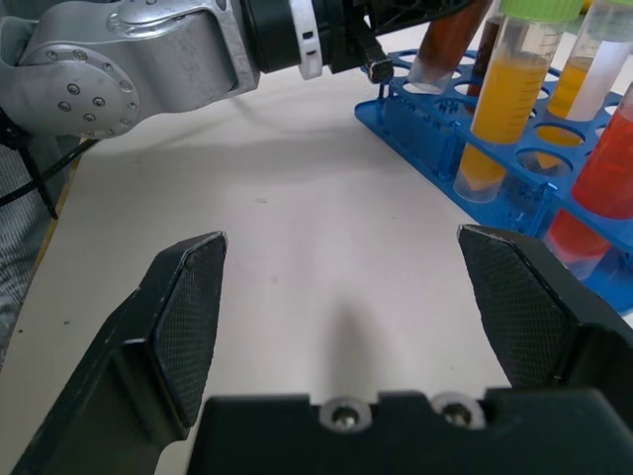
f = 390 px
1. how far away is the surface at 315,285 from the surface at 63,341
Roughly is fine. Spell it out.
Twelve centimetres
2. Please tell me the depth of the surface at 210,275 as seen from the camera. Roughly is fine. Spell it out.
Nine centimetres
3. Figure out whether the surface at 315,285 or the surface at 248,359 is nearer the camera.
The surface at 248,359
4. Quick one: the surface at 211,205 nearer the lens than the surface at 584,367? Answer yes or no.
No
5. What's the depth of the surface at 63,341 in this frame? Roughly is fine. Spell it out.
Seventeen centimetres
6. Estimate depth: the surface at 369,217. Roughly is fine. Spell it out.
Twenty-three centimetres
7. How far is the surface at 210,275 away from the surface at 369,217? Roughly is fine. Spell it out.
Sixteen centimetres
